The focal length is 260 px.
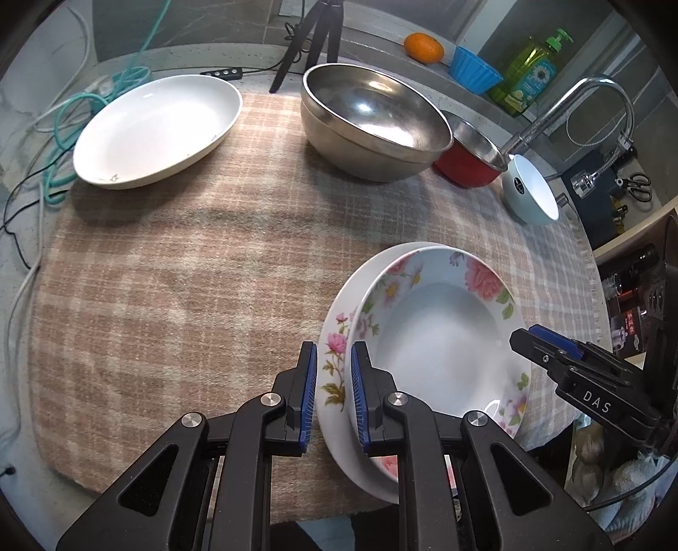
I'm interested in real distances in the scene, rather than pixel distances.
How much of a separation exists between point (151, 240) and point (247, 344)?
0.357 feet

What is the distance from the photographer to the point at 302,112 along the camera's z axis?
180mm

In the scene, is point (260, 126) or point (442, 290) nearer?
point (442, 290)

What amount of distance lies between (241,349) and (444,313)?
0.153 metres

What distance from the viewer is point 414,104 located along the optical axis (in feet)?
0.728

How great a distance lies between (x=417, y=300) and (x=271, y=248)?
0.373ft

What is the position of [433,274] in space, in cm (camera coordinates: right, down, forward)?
(7.3, -0.6, 18.4)

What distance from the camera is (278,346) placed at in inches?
6.40

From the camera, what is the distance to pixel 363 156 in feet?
0.578

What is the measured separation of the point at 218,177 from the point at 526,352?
0.923ft

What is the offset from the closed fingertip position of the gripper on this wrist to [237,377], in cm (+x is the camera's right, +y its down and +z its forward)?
(-6.1, 2.6, 1.9)

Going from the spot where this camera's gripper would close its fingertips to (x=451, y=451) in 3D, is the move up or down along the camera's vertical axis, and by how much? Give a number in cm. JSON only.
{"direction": "down", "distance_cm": 1.9}

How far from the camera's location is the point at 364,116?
22.8 centimetres

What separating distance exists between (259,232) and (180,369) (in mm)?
113

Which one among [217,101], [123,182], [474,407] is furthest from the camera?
[217,101]

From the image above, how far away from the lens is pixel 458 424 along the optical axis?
6.9 centimetres

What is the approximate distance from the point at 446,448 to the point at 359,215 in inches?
7.30

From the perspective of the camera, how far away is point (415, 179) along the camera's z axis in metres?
0.255

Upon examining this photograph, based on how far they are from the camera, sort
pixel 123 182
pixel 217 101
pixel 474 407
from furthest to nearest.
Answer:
pixel 217 101 > pixel 474 407 > pixel 123 182

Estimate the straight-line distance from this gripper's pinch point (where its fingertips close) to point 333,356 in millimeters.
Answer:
17

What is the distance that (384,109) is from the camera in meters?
0.229

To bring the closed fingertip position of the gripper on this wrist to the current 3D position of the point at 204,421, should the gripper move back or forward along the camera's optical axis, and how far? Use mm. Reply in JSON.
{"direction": "back", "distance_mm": 65}

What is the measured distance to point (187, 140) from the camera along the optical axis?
0.639 ft

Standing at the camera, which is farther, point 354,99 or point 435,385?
point 354,99

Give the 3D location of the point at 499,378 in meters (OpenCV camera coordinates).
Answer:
(0.142, 0.083, 0.181)

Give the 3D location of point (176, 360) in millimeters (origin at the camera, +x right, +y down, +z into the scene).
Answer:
(-102, 51, 140)
